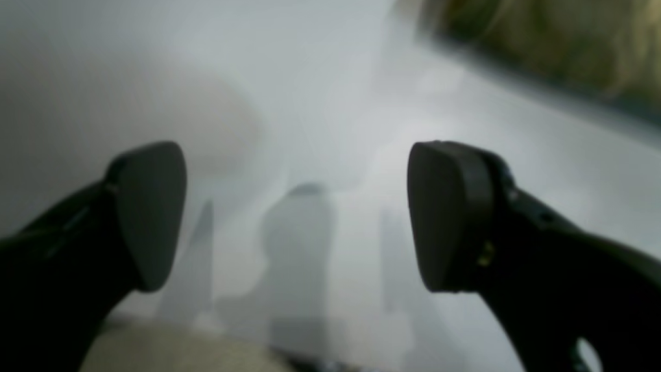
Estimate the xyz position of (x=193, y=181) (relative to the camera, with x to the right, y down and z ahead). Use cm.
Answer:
(-6.0, -0.2, 15.1)

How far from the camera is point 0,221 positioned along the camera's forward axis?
0.446 feet

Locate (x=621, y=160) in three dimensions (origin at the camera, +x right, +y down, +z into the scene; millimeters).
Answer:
(149, -13, 191)

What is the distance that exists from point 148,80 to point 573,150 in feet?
0.676

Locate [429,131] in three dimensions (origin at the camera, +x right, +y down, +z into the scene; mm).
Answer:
(46, -26, 172)

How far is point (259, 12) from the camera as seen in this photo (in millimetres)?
157

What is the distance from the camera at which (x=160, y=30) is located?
14.8cm

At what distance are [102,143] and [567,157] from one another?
0.220 m

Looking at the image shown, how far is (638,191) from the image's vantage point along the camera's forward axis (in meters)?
0.193

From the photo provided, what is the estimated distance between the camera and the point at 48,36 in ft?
0.457

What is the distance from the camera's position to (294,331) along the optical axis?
0.524 feet

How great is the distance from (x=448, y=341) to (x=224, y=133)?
0.143m

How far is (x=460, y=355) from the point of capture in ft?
0.572

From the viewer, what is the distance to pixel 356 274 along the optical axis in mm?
165

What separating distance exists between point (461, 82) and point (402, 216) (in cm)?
7.1

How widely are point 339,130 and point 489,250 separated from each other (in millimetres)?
99

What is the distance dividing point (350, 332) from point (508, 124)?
12.6cm

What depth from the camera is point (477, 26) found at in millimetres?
178
